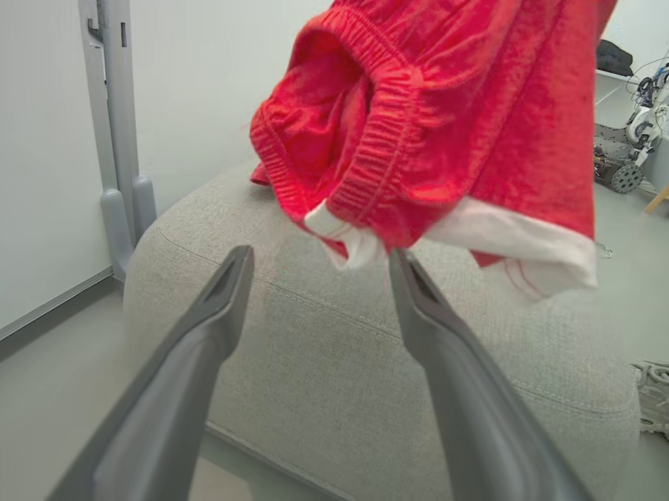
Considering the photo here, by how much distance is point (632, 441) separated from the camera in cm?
28.0

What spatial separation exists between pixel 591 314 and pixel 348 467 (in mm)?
286

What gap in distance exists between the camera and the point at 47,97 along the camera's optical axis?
15.96 inches

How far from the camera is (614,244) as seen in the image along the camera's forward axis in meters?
1.666

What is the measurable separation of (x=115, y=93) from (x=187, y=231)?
1.087 ft

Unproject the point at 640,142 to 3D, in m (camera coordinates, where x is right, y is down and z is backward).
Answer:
(1.970, -0.694, -2.214)

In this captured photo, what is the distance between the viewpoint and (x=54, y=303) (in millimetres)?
526

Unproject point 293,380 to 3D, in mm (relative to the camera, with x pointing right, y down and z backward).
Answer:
(-38, 119, -314)

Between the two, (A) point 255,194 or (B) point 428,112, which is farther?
(A) point 255,194

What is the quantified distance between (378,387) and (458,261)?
0.153 m

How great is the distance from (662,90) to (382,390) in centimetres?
296.0

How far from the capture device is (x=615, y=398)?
288mm

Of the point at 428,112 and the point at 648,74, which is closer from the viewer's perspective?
the point at 428,112

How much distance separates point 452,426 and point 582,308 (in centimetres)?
36.8

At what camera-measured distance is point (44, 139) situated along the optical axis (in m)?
0.421

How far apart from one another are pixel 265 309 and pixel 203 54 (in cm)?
56.9

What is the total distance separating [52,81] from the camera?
40.4cm

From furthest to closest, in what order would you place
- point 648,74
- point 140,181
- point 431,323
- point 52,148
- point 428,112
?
1. point 648,74
2. point 140,181
3. point 52,148
4. point 428,112
5. point 431,323

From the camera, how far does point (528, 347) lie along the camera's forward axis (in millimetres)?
301

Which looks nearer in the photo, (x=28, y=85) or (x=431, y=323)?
(x=431, y=323)

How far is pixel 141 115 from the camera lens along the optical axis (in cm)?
55.4

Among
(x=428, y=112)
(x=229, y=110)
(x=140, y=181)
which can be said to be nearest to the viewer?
(x=428, y=112)

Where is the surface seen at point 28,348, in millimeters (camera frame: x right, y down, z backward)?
(-505, 164, -518)
